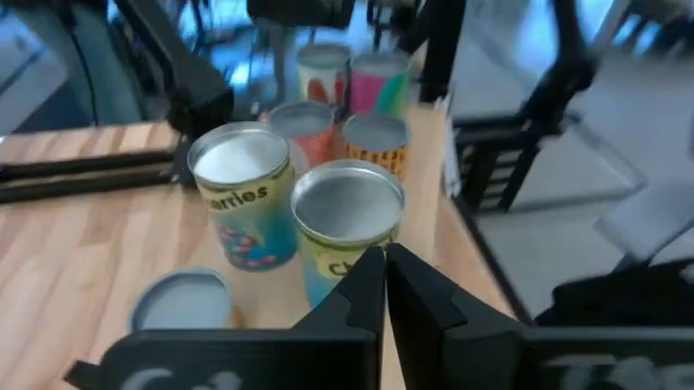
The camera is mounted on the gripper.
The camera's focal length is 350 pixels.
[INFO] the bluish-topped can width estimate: 59 mm.
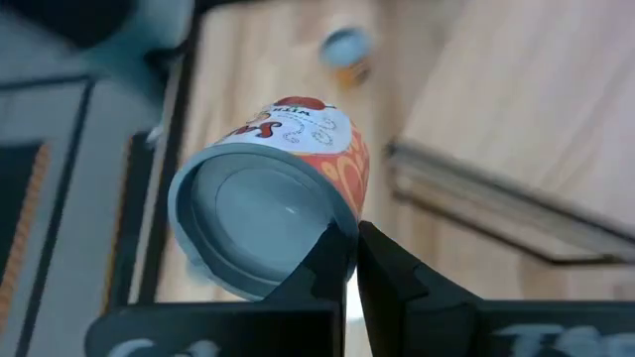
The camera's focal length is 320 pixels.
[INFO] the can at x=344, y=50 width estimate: 63 mm.
